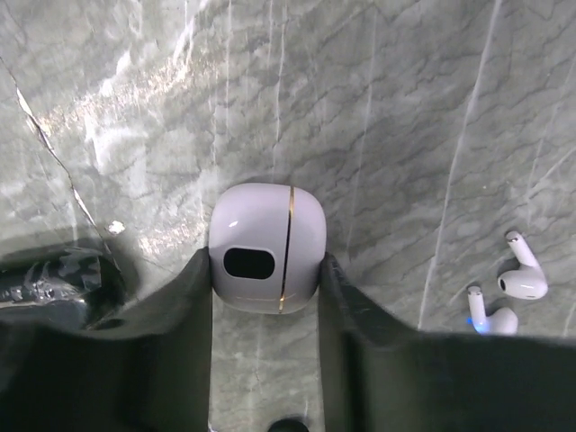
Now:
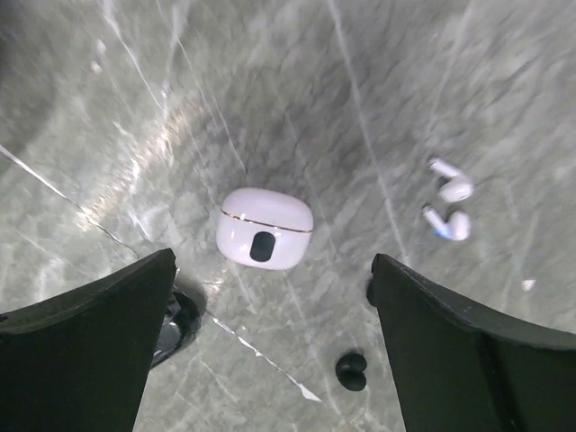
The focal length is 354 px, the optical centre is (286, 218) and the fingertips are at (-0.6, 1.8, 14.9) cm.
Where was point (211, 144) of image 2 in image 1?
[250, 78]
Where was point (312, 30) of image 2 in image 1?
out of view
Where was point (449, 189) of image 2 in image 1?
[516, 279]
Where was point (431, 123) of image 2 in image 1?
[536, 188]
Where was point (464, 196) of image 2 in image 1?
[533, 297]
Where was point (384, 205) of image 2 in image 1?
[428, 263]
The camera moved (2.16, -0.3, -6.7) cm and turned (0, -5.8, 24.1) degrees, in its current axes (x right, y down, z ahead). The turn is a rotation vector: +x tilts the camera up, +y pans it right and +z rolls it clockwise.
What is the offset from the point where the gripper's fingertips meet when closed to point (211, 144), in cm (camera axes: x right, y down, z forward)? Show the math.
In image 1: (250, 78)
Lens distortion: small
Corrected for the turn = (250, 78) rotated by (0, 5.8, -24.1) degrees = (232, 99)
Disparity in y = 99 − 144 = -45 px
Pixels from centre = 99 − 218 = -119 px
Depth = (focal length × move down − pixels from centre × move ahead) ÷ disparity = (354 × (-0.3) − (-119) × (-6.7)) ÷ (-45) = (-106.2 − 797.3) ÷ (-45) = -903.5 ÷ (-45) = 20.1 cm
Right of the camera = (x − centre x) × depth ÷ focal length = (211 − 286) × 20.1 ÷ 354 = -4.3 cm
Down from the camera = (y − centre y) × depth ÷ focal length = (144 − 218) × 20.1 ÷ 354 = -4.2 cm
Offset = (right, down, depth) − fingertips = (-4.3, -4.2, 20.1) − (-0.6, 1.8, 14.9) = (-3.7, -6.0, 5.2) cm
Between the fingers? no
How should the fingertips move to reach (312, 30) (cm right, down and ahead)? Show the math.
In image 1: out of view, so can't triangulate
Estimated depth ≈ 18.3 cm
Right of the camera = (x − centre x) × depth ÷ focal length = (312 − 286) × 18.3 ÷ 354 = 1.3 cm
Down from the camera = (y − centre y) × depth ÷ focal length = (30 − 218) × 18.3 ÷ 354 = -9.7 cm
Offset = (right, down, depth) − fingertips = (1.3, -9.7, 18.3) − (-0.6, 1.8, 14.9) = (1.9, -11.5, 3.4) cm
Between the fingers? no
